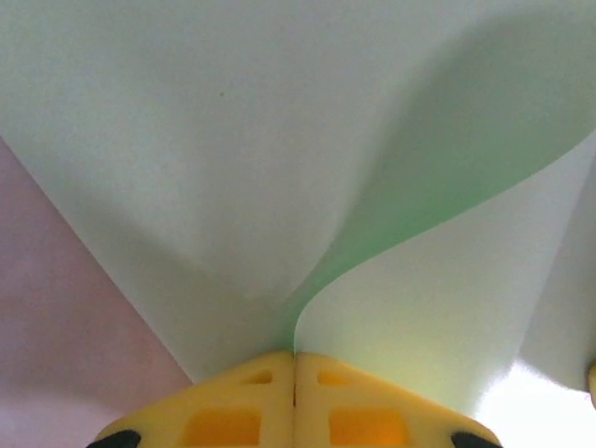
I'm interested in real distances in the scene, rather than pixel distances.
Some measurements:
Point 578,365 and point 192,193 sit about 115 mm from each other.
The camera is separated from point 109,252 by 78 mm.
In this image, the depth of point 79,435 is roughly 86 mm.
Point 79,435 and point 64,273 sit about 30 mm from each other.
